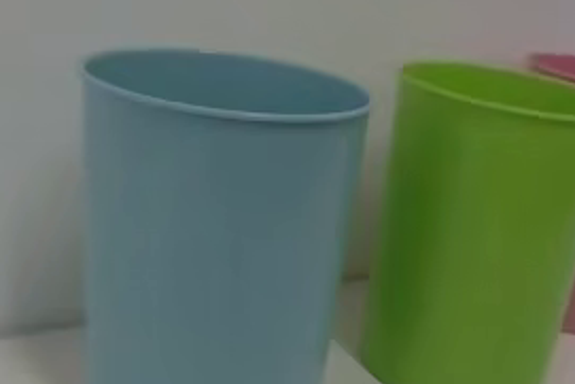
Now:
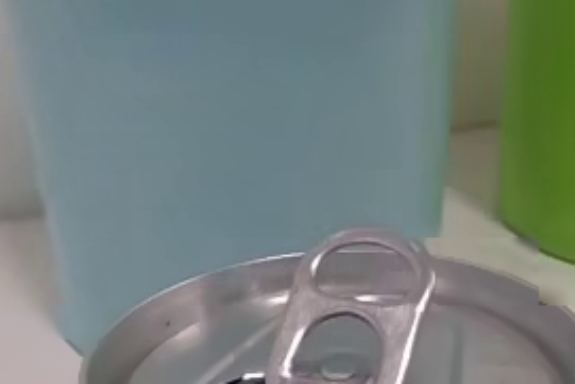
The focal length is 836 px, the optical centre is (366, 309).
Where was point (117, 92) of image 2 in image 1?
[162, 307]
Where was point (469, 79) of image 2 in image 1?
[355, 248]
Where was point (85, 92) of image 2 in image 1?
[143, 304]
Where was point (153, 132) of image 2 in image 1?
[178, 329]
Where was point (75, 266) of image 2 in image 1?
out of view
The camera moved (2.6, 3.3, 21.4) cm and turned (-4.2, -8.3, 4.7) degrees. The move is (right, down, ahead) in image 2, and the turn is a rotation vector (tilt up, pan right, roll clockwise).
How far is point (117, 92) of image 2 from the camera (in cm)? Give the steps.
Match in image 1: (162, 307)
Lens distortion: small
Without the rotation = (162, 307) rotated by (4.2, 8.3, -4.7) degrees = (284, 258)
Disparity in x = 284 - 117 = 167 px
Pixels from centre = 284 - 366 = -82 px
Depth = (focal length · move right - pixels from centre · move ahead) / disparity = (836 · 2.6 - (-82) · 21.4) / 167 = (2173.6 - (-1754.8)) / 167 = 3928.4 / 167 = 23.5 cm
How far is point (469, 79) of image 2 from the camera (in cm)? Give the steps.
Match in image 1: (355, 248)
Lens distortion: small
Without the rotation = (355, 248) rotated by (4.2, 8.3, -4.7) degrees = (469, 181)
Disparity in y = 181 - 79 = 102 px
Pixels from centre = 181 - 309 = -128 px
Depth = (focal length · move down - pixels from centre · move ahead) / disparity = (836 · 3.3 - (-128) · 21.4) / 102 = (2758.8 - (-2739.2)) / 102 = 5498 / 102 = 53.9 cm
